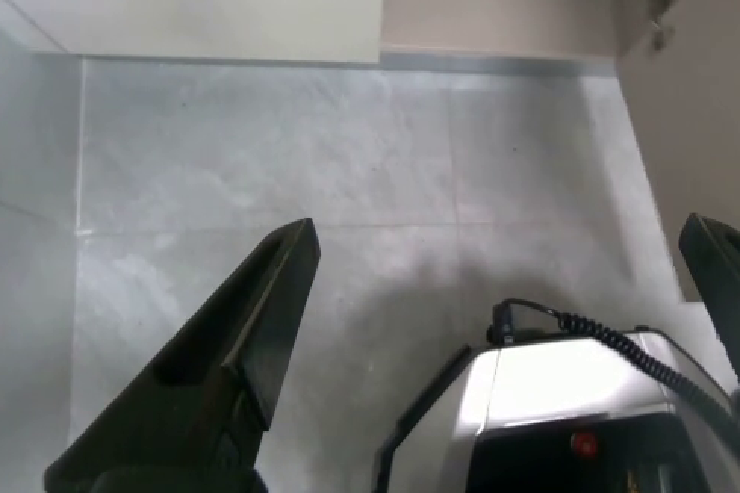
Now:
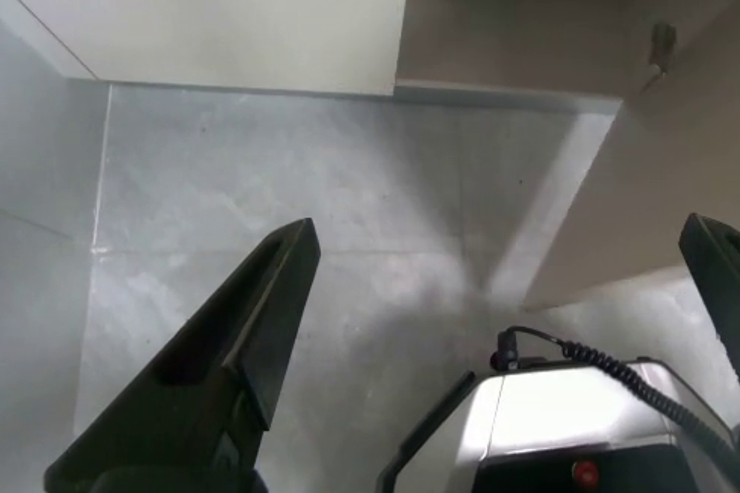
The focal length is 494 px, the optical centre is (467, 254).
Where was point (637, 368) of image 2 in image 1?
[635, 338]
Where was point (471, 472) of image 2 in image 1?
[468, 446]
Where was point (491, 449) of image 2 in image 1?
[488, 423]
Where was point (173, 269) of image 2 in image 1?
[161, 250]
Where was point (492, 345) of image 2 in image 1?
[488, 318]
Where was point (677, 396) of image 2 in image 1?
[675, 365]
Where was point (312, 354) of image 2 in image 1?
[308, 331]
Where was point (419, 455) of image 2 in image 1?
[417, 430]
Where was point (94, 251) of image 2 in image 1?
[78, 234]
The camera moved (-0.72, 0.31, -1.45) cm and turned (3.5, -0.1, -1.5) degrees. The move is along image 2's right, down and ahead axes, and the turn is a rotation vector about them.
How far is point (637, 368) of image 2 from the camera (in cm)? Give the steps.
In image 1: (635, 338)
Lens distortion: small
Without the rotation = (635, 338) rotated by (-3.5, 0.1, 1.5) degrees = (635, 374)
Parallax in y = 374 - 368 = 6 px, too small to triangulate
Estimated depth ≈ 61.8 cm
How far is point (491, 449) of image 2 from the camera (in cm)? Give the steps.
In image 1: (488, 423)
Lens distortion: small
Without the rotation = (488, 423) rotated by (-3.5, 0.1, 1.5) degrees = (484, 458)
Parallax in y = 458 - 449 = 9 px, too small to triangulate
Estimated depth ≈ 54.4 cm
